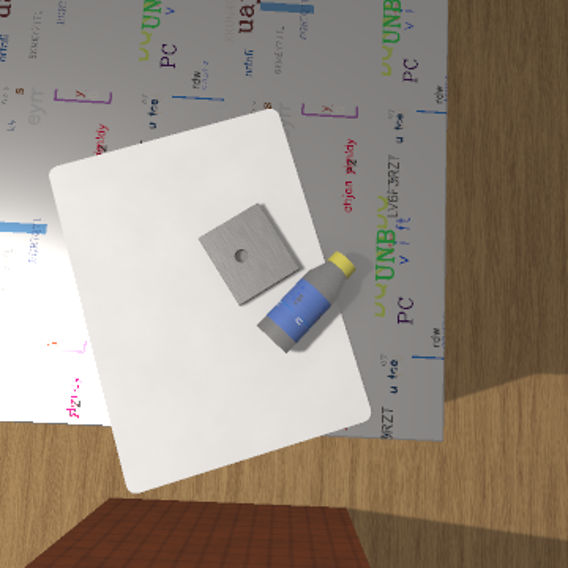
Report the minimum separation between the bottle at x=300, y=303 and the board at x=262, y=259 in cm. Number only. 1.3
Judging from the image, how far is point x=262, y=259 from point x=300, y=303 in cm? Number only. 7.5
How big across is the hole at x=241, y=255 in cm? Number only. 1.5
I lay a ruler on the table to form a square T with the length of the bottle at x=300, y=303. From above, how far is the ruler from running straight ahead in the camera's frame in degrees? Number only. 47
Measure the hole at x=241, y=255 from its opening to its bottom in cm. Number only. 0.8
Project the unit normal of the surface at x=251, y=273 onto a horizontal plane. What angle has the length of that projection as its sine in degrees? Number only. 0
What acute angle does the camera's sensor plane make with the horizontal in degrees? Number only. 8
